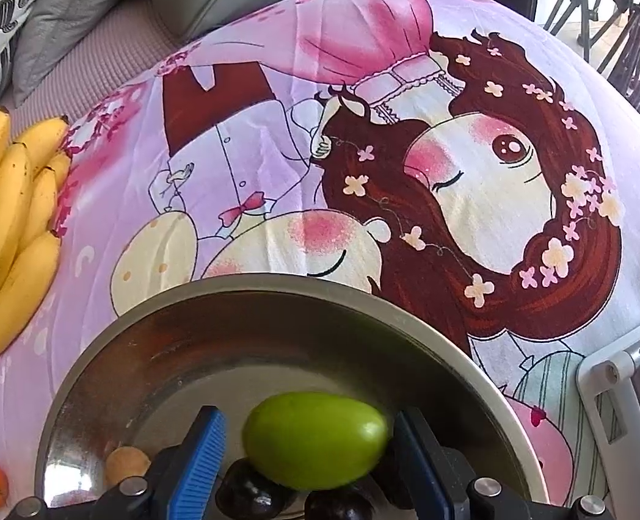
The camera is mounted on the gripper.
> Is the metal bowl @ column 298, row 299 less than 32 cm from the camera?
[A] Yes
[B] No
A
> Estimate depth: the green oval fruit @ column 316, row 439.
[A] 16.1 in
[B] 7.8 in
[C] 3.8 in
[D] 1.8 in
C
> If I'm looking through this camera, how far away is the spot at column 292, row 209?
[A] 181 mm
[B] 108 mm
A
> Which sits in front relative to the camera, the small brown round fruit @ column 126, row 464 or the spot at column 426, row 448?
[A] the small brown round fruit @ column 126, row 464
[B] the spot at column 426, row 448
B
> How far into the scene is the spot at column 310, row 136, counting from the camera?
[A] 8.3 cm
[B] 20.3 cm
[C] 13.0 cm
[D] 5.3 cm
B
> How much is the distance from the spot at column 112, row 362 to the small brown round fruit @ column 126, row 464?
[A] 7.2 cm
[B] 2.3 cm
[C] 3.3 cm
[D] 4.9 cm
D
